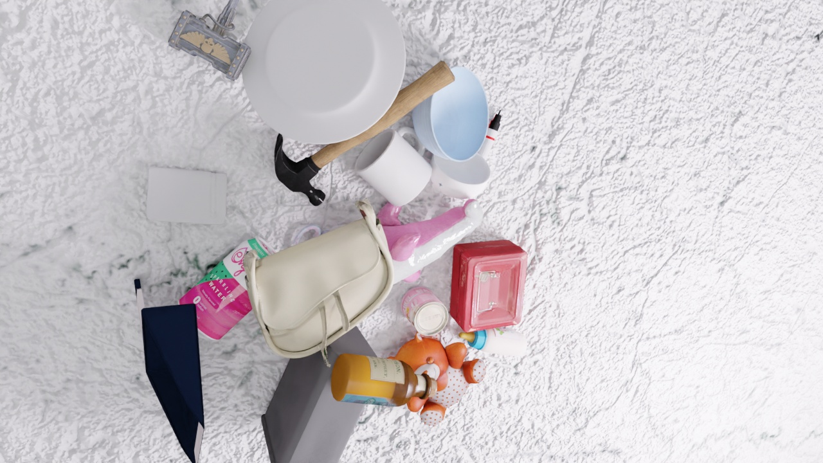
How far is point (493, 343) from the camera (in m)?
1.127
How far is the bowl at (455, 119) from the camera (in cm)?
96.0
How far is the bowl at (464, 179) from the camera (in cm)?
100.1
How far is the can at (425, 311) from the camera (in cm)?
106.6
